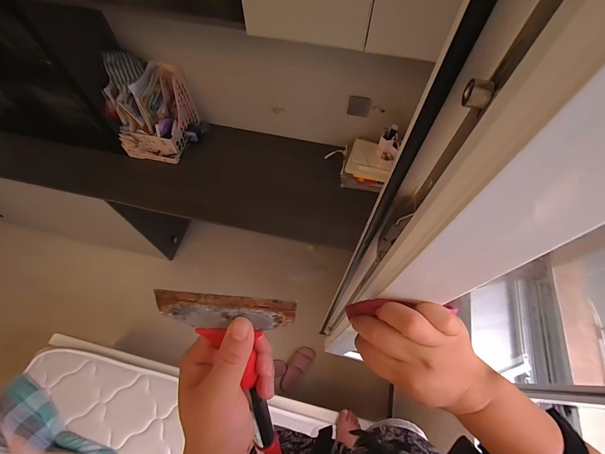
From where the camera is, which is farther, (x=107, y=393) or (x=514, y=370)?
(x=107, y=393)

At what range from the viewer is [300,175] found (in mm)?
1738

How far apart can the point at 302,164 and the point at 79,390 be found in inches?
57.29

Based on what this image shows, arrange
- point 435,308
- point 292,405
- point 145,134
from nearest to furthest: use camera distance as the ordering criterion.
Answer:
point 435,308
point 292,405
point 145,134

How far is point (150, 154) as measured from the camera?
4.313 ft

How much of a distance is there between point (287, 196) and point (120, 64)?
1.022 meters

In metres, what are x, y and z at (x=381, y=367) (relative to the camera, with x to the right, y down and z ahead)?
(0.067, 0.120, 0.244)

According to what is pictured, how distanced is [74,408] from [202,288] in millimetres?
917

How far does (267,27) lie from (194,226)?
1360 millimetres

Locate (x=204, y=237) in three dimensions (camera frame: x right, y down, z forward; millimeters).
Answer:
(-645, 69, 1885)

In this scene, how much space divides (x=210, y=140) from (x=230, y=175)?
0.736 feet

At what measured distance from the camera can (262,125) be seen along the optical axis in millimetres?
1466

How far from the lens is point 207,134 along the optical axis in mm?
1533

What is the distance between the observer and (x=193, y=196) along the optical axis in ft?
5.686

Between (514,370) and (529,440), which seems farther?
(514,370)

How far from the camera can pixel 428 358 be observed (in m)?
0.230

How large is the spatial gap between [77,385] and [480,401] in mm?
1443

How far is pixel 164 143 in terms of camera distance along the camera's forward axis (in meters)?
1.260

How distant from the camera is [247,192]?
176.6 centimetres

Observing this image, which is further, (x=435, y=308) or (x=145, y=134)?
(x=145, y=134)

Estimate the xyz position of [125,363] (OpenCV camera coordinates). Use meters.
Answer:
(-0.776, 0.600, 1.255)

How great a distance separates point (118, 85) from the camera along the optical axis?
1.131 meters

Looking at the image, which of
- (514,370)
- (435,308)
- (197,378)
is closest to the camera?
(197,378)
